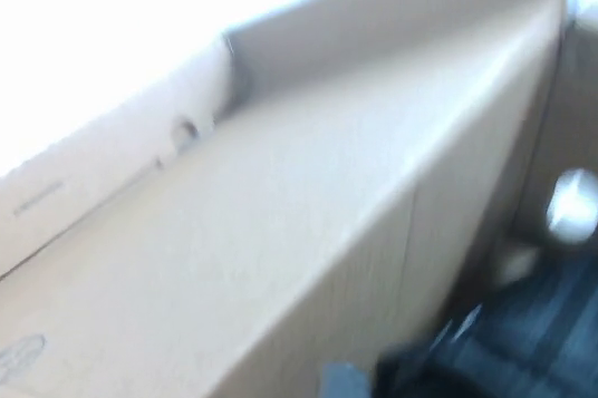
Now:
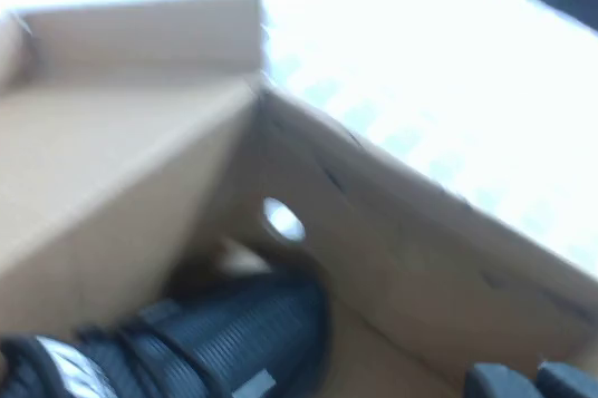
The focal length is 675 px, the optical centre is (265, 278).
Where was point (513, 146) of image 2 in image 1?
out of view
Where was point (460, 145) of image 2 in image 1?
out of view
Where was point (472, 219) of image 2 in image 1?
out of view
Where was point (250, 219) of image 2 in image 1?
[529, 216]
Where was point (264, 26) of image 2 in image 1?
out of view
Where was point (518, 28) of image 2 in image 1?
out of view
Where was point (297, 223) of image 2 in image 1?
[597, 210]
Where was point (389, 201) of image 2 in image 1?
out of view
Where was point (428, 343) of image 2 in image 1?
out of view
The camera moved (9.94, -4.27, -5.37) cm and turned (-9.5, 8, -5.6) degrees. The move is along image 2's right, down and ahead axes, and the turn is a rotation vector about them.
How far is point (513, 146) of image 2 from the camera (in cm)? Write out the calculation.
Same point in image 1: out of view, so can't triangulate
Depth by eye ≈ 54.0 cm
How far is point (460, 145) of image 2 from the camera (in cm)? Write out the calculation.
Same point in image 1: out of view, so can't triangulate
Depth by eye ≈ 53.3 cm
